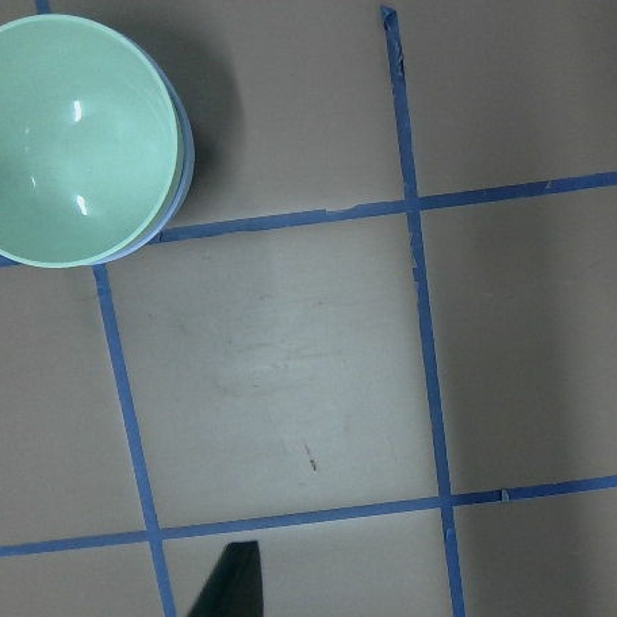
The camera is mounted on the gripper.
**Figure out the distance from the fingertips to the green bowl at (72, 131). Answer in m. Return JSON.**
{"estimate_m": 0.42}

